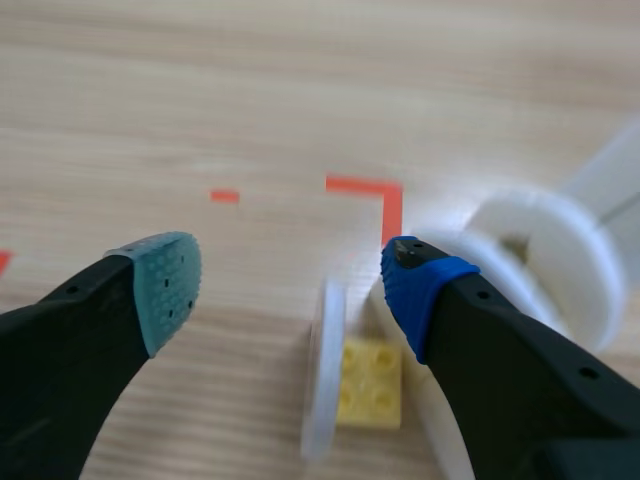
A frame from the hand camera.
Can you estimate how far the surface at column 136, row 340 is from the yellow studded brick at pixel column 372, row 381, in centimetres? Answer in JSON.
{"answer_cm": 10.2}
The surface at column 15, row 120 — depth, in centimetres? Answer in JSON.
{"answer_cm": 22.5}
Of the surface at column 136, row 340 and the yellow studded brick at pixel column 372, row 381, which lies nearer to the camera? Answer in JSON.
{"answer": "surface at column 136, row 340"}
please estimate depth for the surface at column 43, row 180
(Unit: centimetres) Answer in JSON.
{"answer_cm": 20.9}
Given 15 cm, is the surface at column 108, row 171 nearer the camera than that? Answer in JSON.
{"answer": false}
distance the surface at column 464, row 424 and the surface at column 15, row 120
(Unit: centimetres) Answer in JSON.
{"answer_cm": 27.6}
